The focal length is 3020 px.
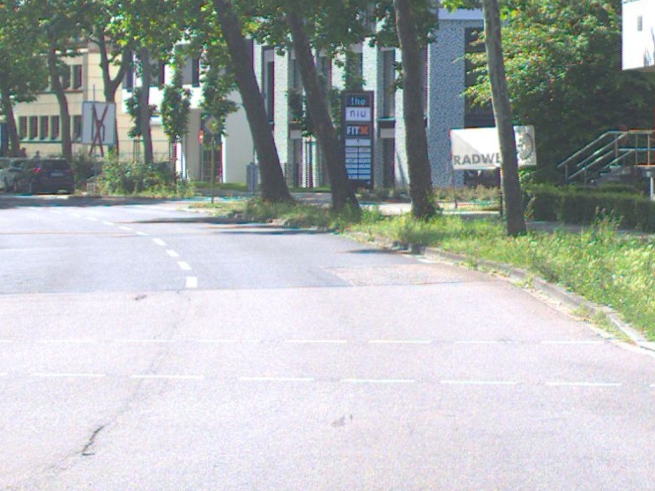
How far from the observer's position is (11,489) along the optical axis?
1308cm

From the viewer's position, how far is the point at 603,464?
47.3 ft

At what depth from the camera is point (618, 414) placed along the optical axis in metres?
17.2

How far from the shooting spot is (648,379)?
19.8 metres

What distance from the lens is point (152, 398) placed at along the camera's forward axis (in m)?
18.2
